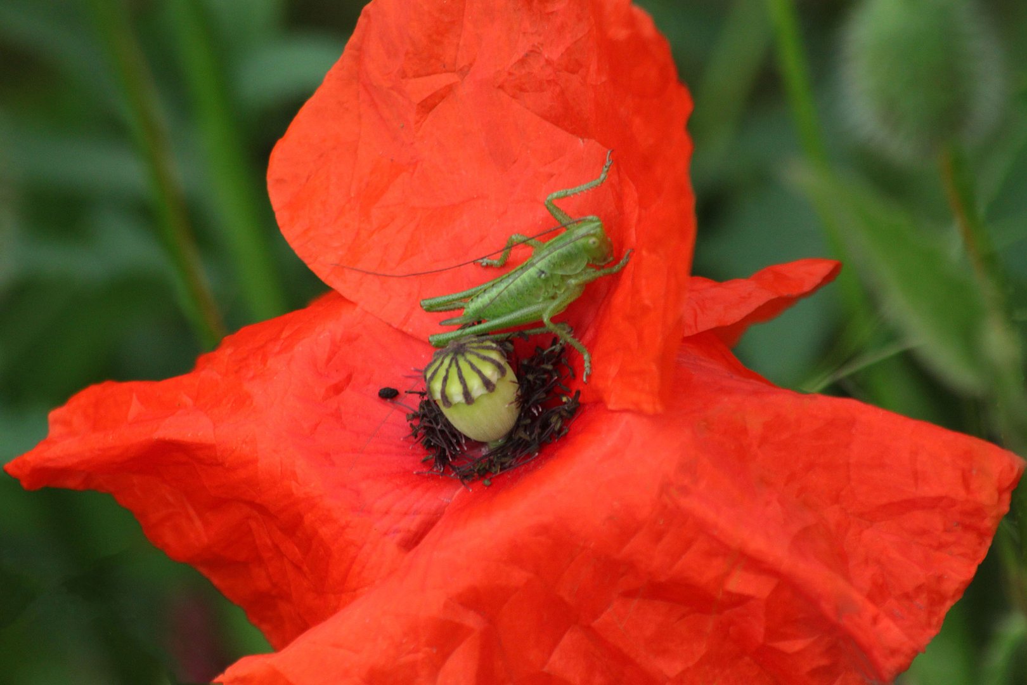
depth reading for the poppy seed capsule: 0.139 m
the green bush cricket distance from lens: 0.143 m
